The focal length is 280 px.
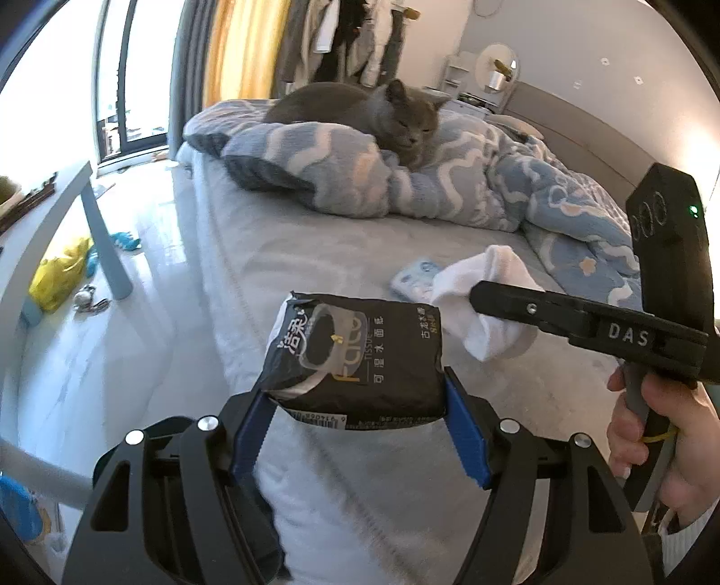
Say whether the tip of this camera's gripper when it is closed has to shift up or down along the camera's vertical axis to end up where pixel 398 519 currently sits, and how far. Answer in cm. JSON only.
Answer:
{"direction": "down", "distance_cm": 9.3}

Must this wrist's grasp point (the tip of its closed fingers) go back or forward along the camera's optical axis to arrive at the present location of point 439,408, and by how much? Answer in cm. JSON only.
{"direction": "back", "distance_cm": 3.4}

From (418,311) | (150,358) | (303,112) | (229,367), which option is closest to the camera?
(418,311)

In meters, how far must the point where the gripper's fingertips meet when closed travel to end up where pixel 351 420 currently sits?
0.037

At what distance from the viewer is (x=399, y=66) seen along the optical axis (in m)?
1.692

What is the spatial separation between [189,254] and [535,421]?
40.48 inches

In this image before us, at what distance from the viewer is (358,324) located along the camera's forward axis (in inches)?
4.34

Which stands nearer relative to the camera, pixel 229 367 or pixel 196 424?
pixel 196 424

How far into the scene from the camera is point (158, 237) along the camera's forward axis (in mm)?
869

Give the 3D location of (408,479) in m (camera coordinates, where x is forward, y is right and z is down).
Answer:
(0.138, 0.031, 0.108)

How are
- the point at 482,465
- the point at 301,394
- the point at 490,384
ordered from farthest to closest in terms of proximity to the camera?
the point at 490,384, the point at 301,394, the point at 482,465

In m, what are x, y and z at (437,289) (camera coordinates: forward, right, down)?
(0.159, 0.047, -0.006)

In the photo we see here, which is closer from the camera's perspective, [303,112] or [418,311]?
[418,311]

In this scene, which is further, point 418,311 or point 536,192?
point 536,192

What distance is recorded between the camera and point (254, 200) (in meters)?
0.326

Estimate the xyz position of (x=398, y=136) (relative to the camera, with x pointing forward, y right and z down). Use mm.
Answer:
(337, 57, -228)

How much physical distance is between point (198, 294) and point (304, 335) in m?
0.780

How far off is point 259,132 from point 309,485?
345 millimetres

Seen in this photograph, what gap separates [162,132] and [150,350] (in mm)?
1931

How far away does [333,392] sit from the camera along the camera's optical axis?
93mm

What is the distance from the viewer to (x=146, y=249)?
2.658ft

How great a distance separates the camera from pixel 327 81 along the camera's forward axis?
1.371 meters

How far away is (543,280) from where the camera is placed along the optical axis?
1.189 ft

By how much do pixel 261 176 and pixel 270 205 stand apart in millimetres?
43

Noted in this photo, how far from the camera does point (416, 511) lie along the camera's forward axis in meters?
0.125

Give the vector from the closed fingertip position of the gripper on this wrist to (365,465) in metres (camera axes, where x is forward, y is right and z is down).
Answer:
(0.013, 0.005, 0.064)

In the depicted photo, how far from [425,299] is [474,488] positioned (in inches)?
6.10
